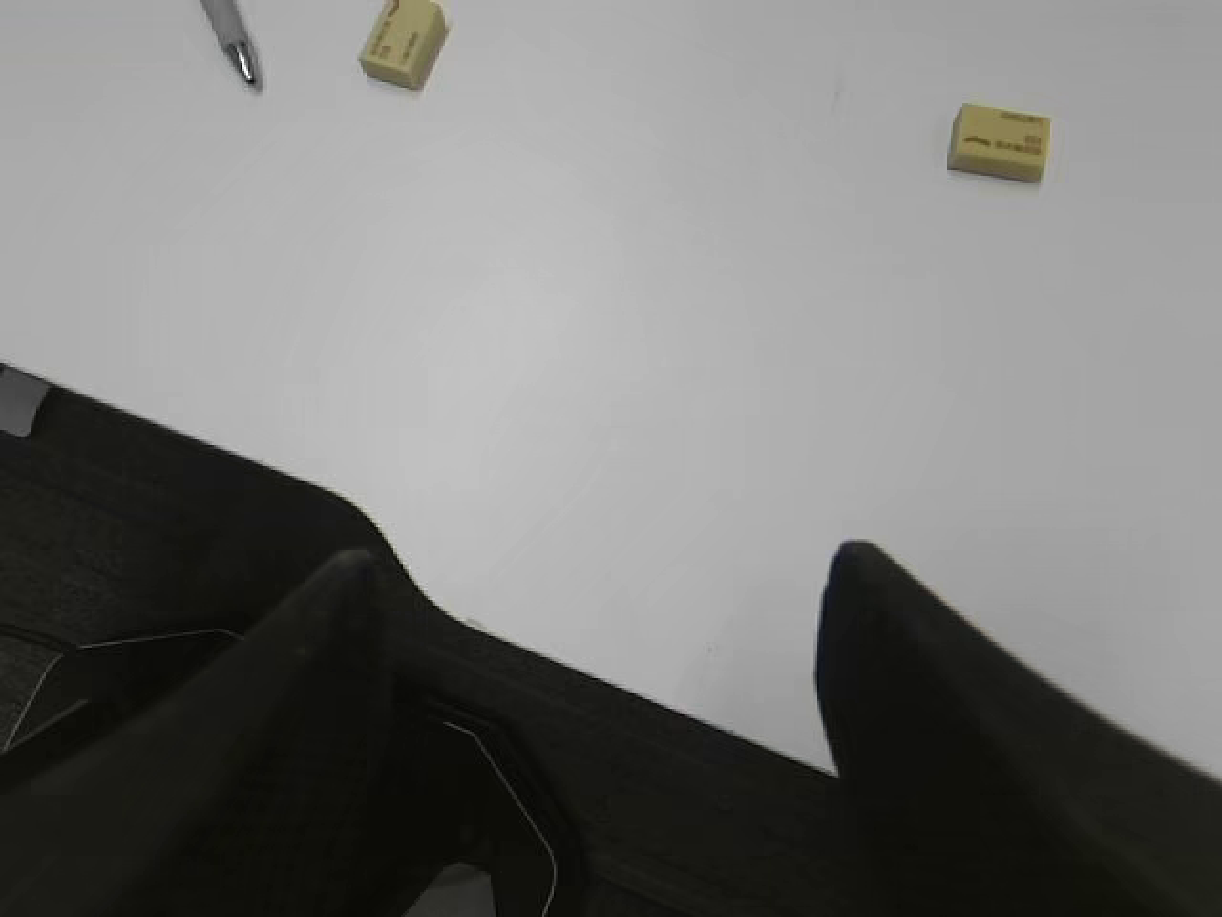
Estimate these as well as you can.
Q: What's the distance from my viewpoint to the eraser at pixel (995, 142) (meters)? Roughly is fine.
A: 0.34
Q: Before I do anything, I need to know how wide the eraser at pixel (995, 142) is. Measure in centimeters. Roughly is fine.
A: 2
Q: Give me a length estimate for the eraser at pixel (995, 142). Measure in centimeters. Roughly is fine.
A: 3
